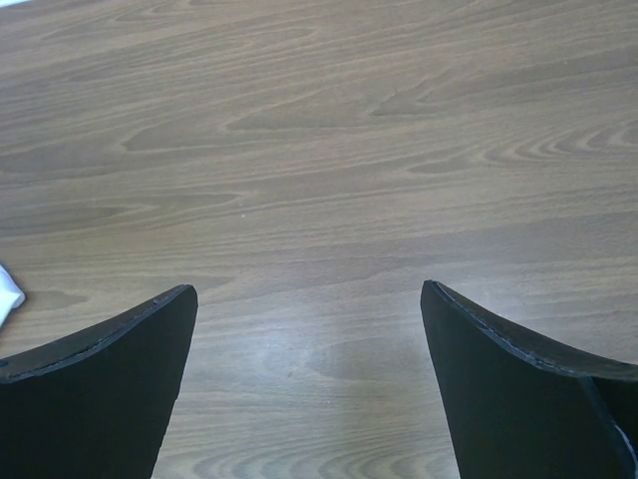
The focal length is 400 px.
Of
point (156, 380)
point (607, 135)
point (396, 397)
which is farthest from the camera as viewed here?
point (607, 135)

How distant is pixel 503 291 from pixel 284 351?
6.28 inches

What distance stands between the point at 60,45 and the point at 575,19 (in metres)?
0.528

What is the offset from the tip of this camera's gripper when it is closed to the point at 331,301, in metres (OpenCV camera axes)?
(0.013, 0.025, 0.142)

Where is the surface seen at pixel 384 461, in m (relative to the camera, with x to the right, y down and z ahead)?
(0.041, 0.141, 0.252)

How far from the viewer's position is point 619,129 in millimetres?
287

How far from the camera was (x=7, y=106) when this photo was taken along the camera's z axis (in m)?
0.434

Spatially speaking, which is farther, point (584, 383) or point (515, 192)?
point (515, 192)

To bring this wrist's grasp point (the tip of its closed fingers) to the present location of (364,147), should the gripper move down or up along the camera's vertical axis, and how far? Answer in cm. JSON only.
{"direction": "up", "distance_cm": 9.7}

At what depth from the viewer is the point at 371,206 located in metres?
0.308

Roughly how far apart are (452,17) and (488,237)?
208 millimetres

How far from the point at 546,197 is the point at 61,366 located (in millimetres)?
303

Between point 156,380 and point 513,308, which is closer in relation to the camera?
point 156,380

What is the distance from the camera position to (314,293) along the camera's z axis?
0.970 ft

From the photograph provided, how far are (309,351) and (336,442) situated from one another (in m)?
0.062

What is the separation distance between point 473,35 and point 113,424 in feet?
1.241

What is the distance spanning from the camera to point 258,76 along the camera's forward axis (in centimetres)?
37.3

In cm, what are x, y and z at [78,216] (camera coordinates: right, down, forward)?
(-22.7, -2.4, 36.5)

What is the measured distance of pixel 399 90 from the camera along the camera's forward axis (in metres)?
0.336

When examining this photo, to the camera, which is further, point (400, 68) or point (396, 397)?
point (400, 68)

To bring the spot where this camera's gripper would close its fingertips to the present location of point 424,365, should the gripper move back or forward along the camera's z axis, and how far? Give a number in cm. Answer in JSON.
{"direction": "forward", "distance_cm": 11.6}

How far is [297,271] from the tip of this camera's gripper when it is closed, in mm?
155

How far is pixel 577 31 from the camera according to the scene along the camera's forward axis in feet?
1.047

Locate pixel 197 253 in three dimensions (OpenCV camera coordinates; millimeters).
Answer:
(-102, 10, 326)

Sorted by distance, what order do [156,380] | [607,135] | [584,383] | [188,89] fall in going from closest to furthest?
[584,383], [156,380], [607,135], [188,89]

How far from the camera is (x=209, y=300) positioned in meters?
0.311

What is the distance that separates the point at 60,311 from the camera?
13.24 inches
